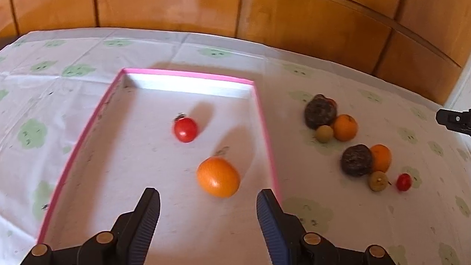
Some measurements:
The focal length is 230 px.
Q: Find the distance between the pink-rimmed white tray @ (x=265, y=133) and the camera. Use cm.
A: Roughly 24.2 centimetres.
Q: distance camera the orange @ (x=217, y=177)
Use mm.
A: Roughly 194 millimetres.
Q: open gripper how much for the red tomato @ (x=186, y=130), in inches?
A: Roughly 1.2 inches.
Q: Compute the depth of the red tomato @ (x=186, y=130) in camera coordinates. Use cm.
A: Roughly 24.4 centimetres.
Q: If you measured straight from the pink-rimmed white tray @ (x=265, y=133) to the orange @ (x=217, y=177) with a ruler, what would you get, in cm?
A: Roughly 8.1 centimetres.
